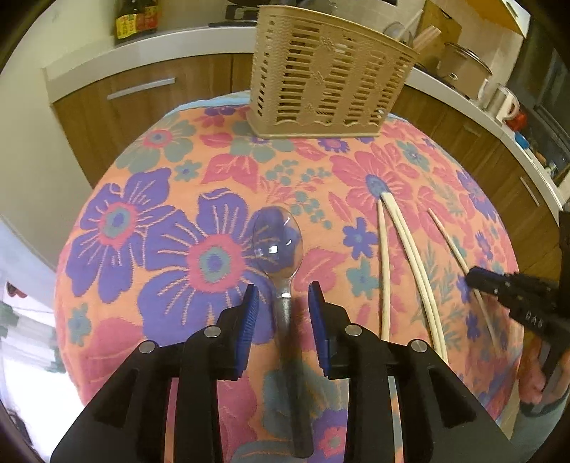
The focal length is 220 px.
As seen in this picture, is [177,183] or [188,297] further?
[177,183]

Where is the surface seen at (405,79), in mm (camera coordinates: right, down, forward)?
(154, -200, 193)

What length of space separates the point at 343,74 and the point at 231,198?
168mm

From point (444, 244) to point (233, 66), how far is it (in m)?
0.42

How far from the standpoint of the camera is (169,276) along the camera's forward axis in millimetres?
129

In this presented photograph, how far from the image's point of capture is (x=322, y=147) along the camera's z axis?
0.23m

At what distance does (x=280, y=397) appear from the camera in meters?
0.10

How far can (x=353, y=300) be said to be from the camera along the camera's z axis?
0.468 feet

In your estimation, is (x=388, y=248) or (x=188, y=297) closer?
(x=188, y=297)

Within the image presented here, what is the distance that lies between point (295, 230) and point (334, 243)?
3.1 centimetres

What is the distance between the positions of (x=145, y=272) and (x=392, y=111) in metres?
0.60

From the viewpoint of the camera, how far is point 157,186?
0.16 metres

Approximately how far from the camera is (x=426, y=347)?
0.198 feet

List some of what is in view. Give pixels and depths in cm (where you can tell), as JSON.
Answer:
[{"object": "white counter", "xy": [149, 46]}, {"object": "kettle", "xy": [505, 103]}, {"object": "clear plastic spoon", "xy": [280, 245]}, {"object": "beige slatted utensil basket", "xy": [329, 71], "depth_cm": 16.6}]

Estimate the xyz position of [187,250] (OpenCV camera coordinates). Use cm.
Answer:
(-6.7, 1.0, 14.1)

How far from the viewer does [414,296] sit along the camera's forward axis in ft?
0.49

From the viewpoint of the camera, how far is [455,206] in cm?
23.0
